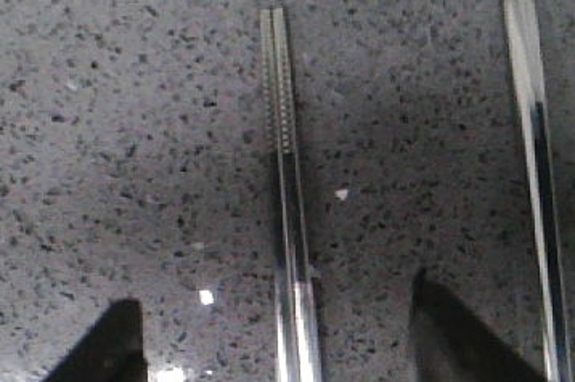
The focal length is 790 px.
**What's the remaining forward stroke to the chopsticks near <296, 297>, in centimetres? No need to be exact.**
Roughly 8 centimetres.

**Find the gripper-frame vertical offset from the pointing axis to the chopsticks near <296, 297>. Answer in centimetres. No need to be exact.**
Down by 4 centimetres.

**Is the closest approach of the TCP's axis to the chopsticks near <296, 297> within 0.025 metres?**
no

